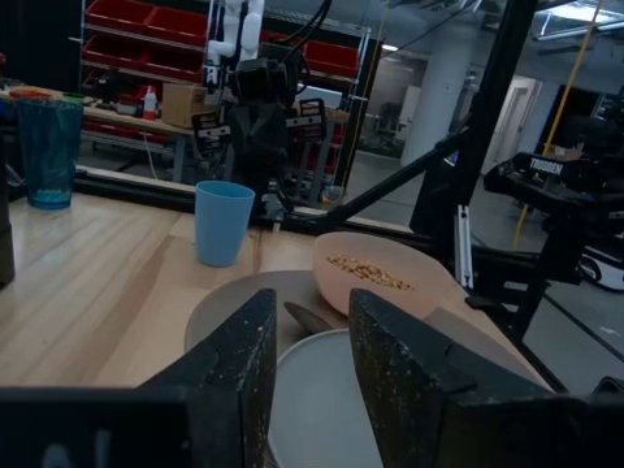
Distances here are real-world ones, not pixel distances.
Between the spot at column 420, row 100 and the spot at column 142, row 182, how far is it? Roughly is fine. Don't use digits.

Four hundred fifty-seven centimetres.

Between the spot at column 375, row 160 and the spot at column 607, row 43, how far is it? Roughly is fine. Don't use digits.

Two hundred eighty-eight centimetres.

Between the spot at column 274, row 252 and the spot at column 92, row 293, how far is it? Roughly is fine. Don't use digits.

Twenty-eight centimetres.

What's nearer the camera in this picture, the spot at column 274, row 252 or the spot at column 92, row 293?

The spot at column 92, row 293.

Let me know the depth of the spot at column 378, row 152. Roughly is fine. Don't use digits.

Five hundred ten centimetres.

